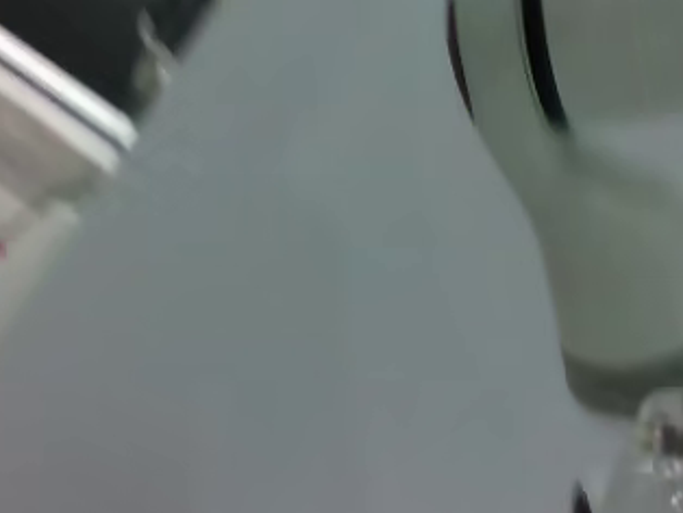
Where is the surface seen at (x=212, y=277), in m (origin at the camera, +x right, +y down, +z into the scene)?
(-0.077, 0.012, 0.783)

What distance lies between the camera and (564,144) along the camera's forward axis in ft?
1.282

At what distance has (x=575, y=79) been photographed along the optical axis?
14.67 inches

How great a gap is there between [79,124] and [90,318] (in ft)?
15.489

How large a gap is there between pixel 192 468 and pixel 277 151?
195mm

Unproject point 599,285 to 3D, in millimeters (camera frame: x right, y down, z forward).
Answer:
(82, 9, 417)

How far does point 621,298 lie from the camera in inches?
16.41

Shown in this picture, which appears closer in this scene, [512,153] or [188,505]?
[512,153]

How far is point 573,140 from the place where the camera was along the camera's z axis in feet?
1.278

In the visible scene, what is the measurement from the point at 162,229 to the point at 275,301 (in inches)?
3.17

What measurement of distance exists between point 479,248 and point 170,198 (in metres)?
0.186

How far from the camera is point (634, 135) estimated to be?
0.756 m

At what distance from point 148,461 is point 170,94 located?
0.719 feet

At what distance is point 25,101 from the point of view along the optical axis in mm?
5441

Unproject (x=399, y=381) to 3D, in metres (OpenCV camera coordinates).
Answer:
(0.034, 0.073, 0.771)

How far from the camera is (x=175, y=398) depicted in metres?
0.789

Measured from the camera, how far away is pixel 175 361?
0.788 meters

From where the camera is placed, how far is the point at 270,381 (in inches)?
30.73

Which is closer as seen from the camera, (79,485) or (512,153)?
(512,153)
